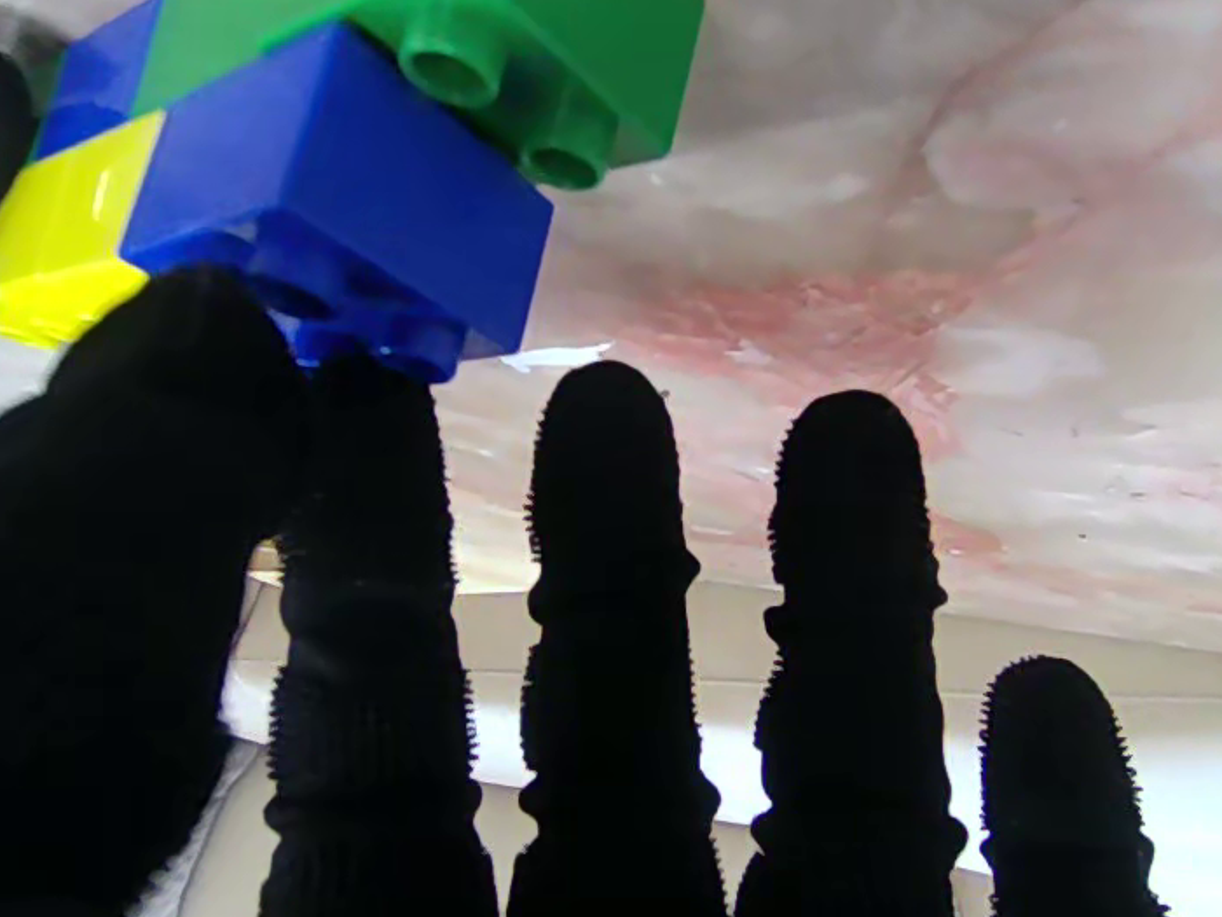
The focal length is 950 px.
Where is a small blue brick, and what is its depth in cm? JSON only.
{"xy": [325, 186], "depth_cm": 9.0}
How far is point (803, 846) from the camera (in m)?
0.12
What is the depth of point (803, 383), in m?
0.21
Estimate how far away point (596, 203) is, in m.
0.15
